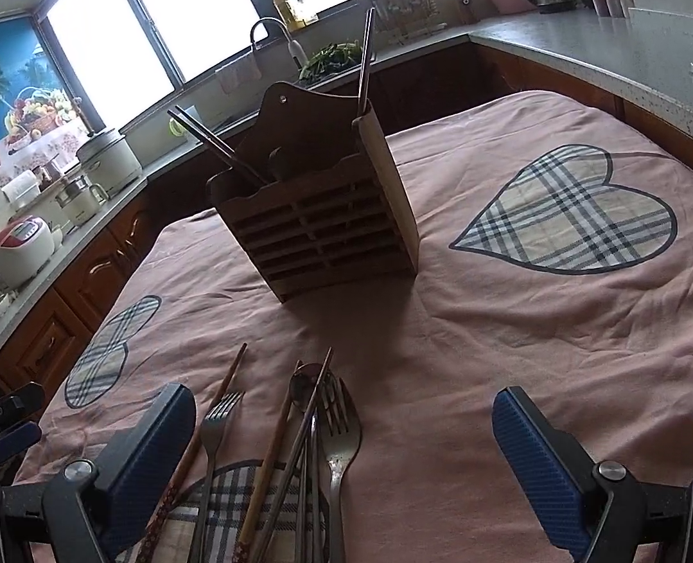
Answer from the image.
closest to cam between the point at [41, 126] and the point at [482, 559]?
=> the point at [482, 559]
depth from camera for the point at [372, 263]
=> roughly 33.9 centimetres
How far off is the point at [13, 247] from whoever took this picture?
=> roughly 99.8 centimetres
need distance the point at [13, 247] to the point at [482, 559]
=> roughly 150.0 centimetres
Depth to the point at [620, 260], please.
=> roughly 23.2 centimetres
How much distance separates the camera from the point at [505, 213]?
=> roughly 34.4 centimetres
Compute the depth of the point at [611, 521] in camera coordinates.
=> roughly 5.3 centimetres
